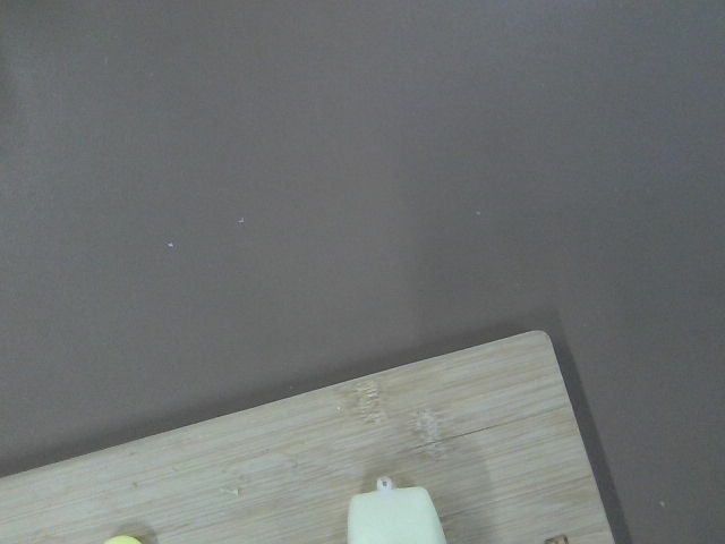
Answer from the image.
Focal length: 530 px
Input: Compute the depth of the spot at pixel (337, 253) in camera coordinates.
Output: 25.5cm
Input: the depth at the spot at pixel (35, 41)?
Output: 26.8cm
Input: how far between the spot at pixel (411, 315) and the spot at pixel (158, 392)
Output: 12.6cm
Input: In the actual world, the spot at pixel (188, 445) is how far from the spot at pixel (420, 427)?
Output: 10.1cm
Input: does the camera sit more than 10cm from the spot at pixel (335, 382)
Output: Yes
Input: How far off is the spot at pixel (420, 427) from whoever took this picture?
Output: 22.9cm
